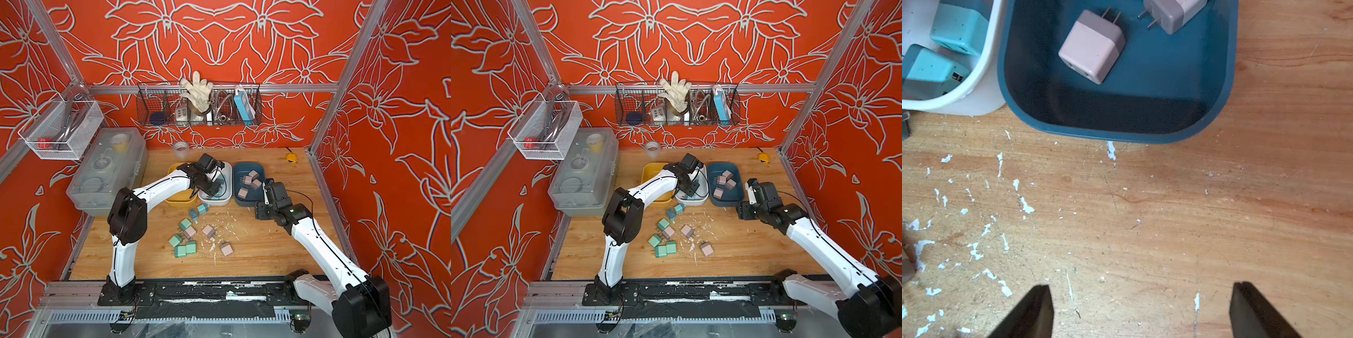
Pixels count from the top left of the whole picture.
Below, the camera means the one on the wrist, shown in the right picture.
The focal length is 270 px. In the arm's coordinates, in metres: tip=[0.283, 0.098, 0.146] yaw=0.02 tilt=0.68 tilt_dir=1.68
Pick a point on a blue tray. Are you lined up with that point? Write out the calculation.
Blue tray: at (1138, 106)
Spot straight below the gripper: (1153, 245)
Offset right in the image: about -0.013 m
Offset up in the image: about 0.112 m
Image right, in the arm's axes = (cos(yaw), sin(yaw)) = (cos(0.02), sin(0.02)) = (1.000, 0.020)
Image up, in the arm's axes = (-sin(yaw), cos(yaw)) = (-0.020, 1.000)
Move = offset right * image right + offset up * image up = -0.013 * (1.000, 0.020) + 0.112 * (-0.020, 1.000) = (-0.015, 0.112) m
Target = tip + move = (0.283, 0.098) + (-0.015, 0.112) = (0.268, 0.210) m
Length of the move = sqrt((-0.015)^2 + 0.112^2) = 0.113 m
Lined up (within 0.02 m)? 0.113 >= 0.02, so no
